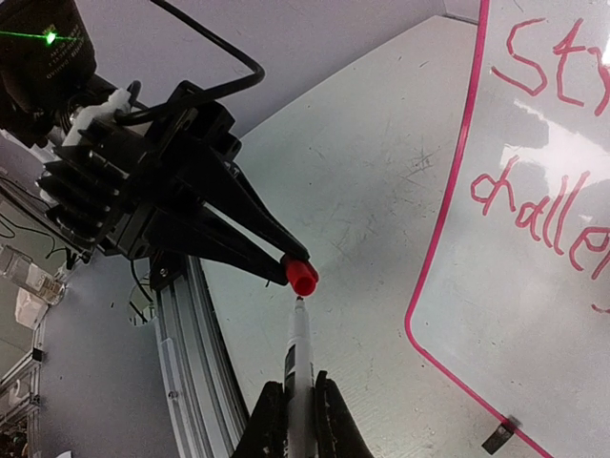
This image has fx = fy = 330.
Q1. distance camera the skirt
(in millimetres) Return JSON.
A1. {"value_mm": null}

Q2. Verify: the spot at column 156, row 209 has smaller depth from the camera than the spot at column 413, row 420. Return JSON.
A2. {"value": true}

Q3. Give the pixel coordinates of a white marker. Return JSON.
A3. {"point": [299, 353]}

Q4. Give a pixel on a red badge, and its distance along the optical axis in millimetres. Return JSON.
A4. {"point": null, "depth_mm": null}

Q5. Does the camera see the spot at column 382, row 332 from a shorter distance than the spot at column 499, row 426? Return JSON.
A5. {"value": false}

